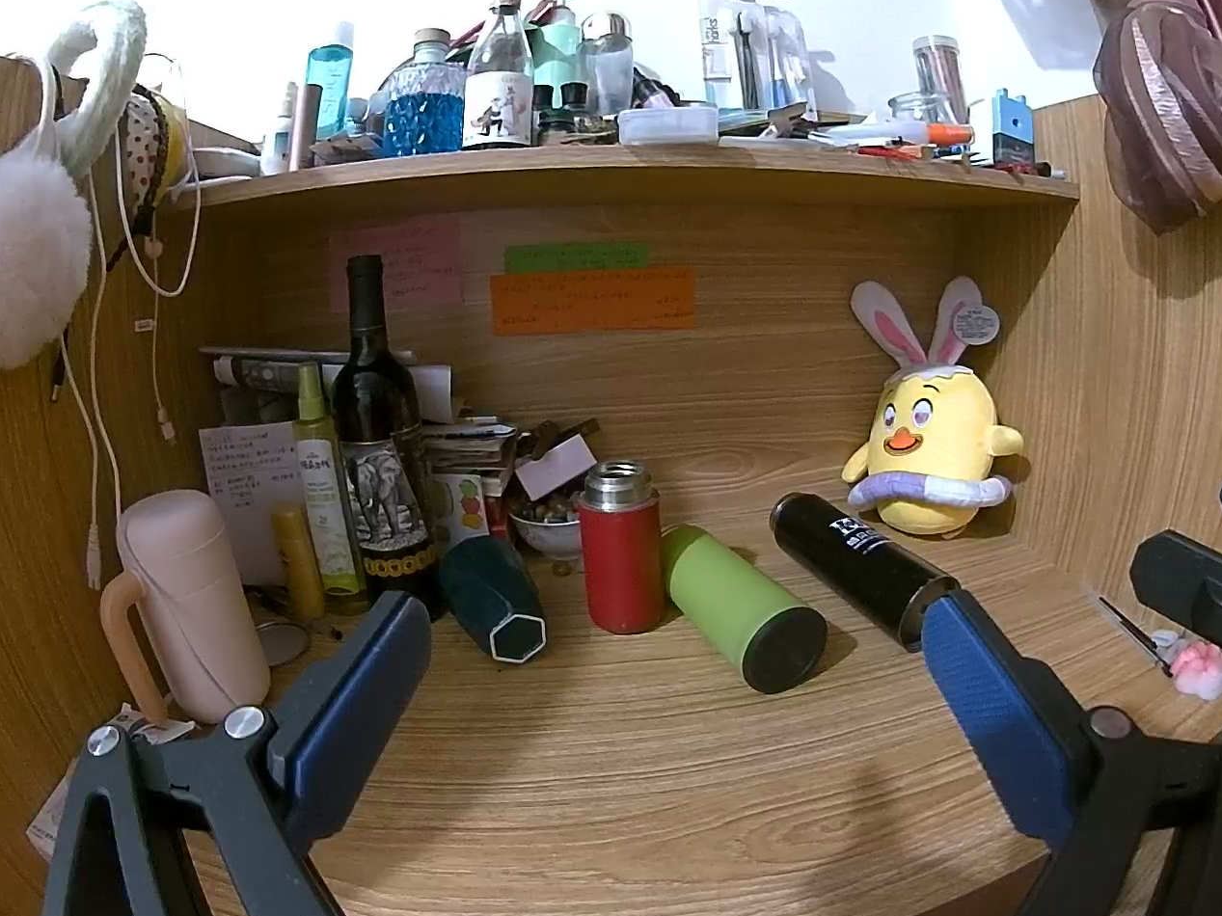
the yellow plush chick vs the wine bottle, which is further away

the yellow plush chick

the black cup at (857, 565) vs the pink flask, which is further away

the black cup

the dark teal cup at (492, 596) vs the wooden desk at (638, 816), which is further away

the dark teal cup

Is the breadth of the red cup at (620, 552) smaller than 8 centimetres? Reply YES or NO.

YES

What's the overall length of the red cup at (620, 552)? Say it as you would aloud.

fourteen centimetres

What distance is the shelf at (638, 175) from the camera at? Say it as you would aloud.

forty centimetres

